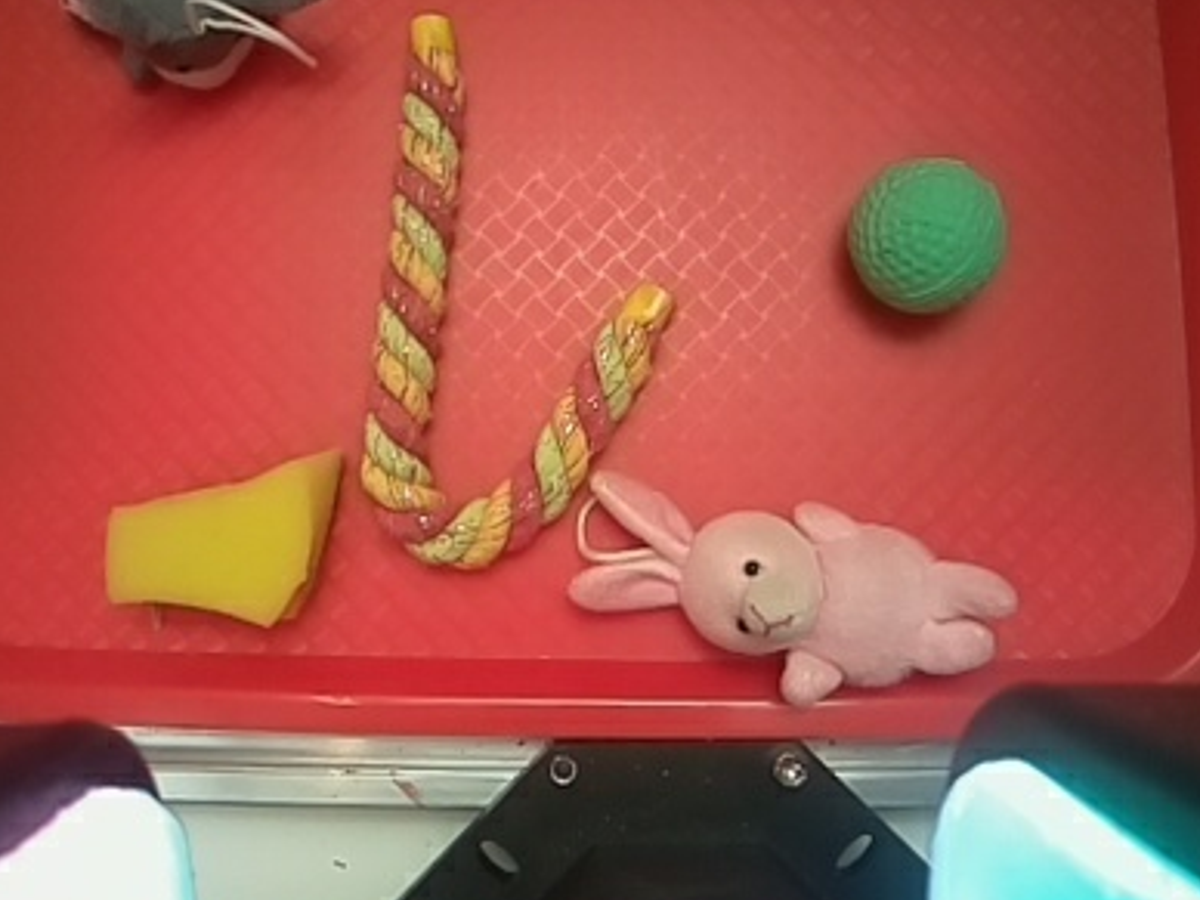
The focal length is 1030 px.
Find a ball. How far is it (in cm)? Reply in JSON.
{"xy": [929, 236], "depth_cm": 26.5}
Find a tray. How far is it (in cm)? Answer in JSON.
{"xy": [889, 1], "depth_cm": 30.3}
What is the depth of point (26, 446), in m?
0.295
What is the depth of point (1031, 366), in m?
0.293
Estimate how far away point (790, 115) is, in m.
0.300
